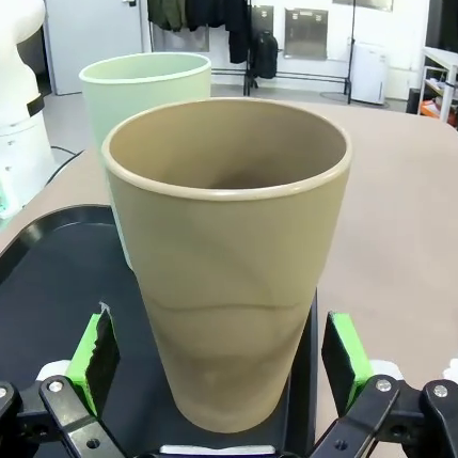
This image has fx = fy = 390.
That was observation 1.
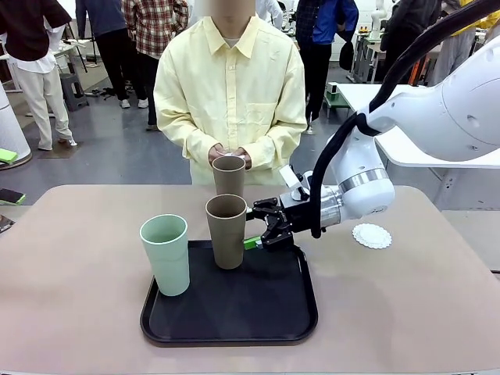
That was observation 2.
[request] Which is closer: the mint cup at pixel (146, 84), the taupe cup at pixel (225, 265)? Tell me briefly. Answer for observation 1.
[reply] The taupe cup is nearer.
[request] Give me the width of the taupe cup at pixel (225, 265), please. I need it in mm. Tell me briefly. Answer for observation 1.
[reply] Something like 70 mm.
